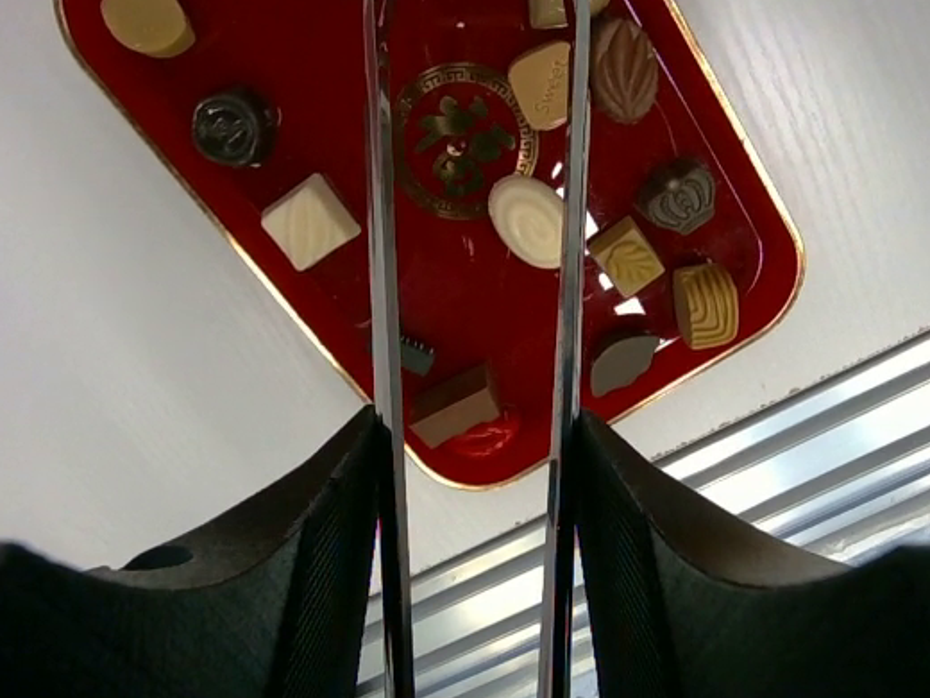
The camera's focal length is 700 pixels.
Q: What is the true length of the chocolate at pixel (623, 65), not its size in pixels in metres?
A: 0.032 m.
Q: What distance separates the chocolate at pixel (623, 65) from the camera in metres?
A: 0.229 m.
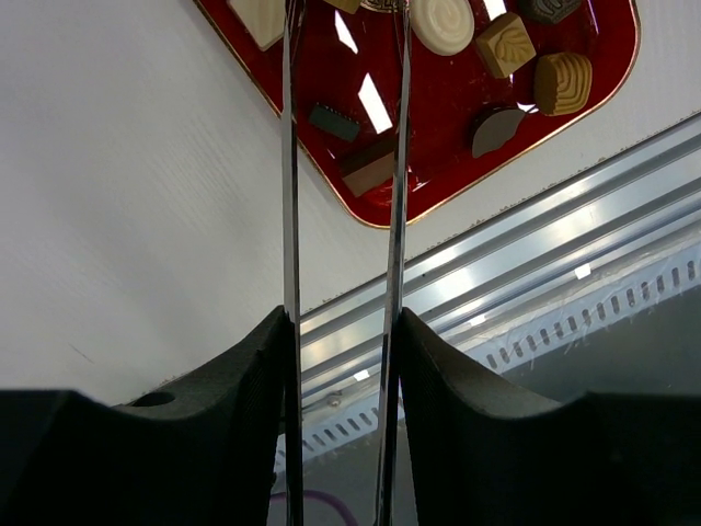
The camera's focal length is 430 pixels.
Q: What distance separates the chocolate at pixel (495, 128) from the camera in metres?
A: 0.225 m.
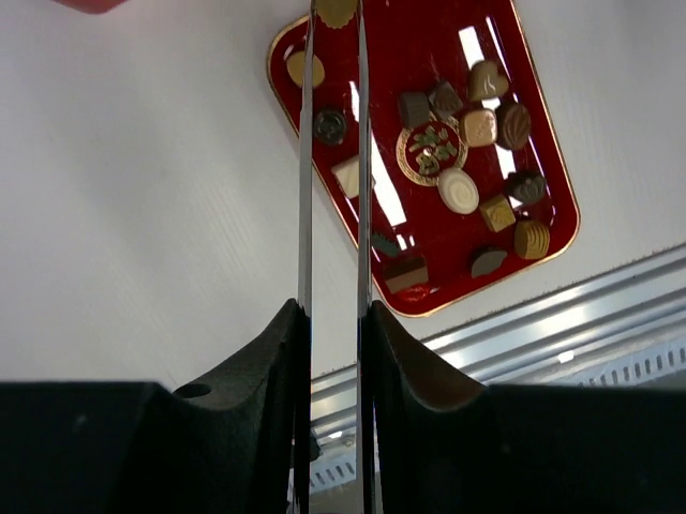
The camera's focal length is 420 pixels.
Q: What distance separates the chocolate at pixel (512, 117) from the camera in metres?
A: 0.299 m.
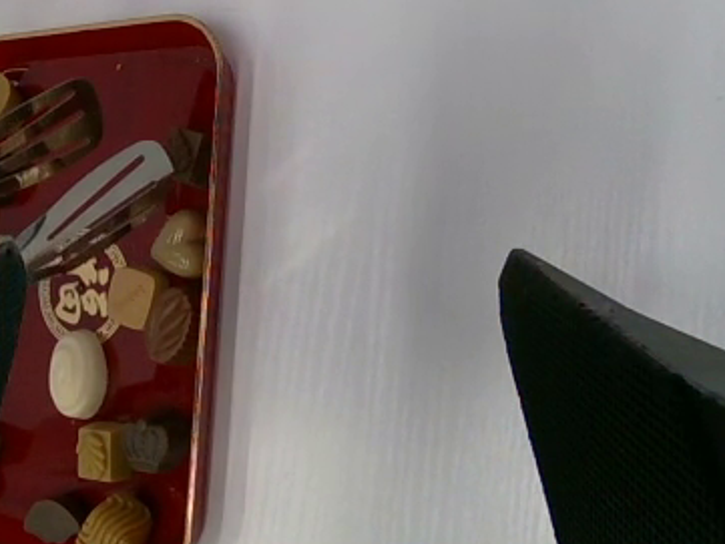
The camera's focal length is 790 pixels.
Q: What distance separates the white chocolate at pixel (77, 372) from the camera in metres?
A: 0.344 m.
